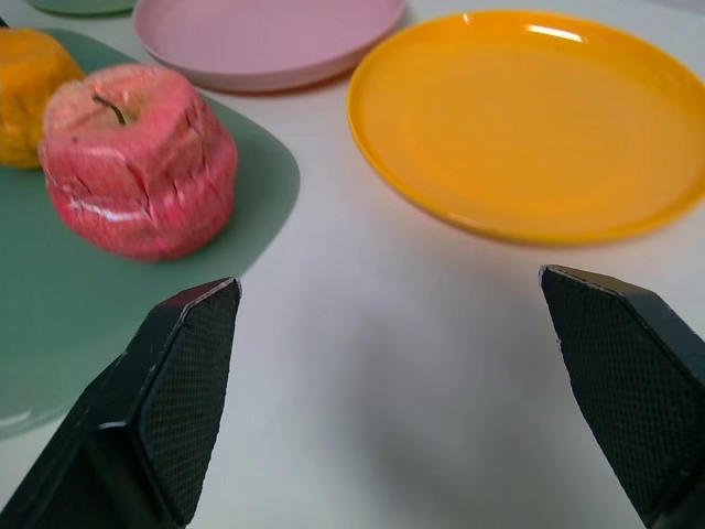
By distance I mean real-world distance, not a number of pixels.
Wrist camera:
How much distance lies between pixel (483, 336) and pixel (228, 293), point to point? Tell me briefly. Around 12.1 centimeters.
Estimate how far pixel (148, 347) lies from the apple at (138, 159) in the physical scene. Tell me briefly. About 11.5 centimeters apart.
What is the depth value of the apple at (138, 159)? Tell me briefly. Around 15.8 centimeters.
Depth ordering question: pixel (679, 443) in front of pixel (483, 336) relative to the camera? (yes/no) Yes.
